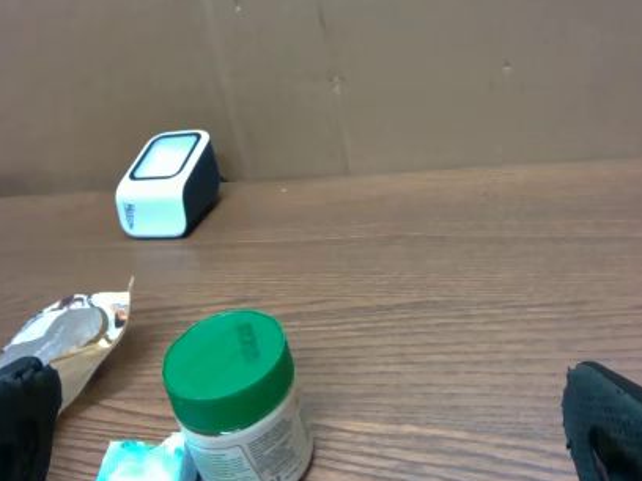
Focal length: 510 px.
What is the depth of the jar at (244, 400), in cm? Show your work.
Real size ≈ 6.1 cm
Edge pixels: (176, 419), (297, 387)
Apparent size = √((297 - 176)² + (419 - 387)²) = 125 px
Distance = focal length × real size / apparent size = 510 × 6.1 / 125 = 24.9 cm
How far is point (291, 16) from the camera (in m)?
0.591
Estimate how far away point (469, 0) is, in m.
0.536
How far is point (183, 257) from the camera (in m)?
0.542
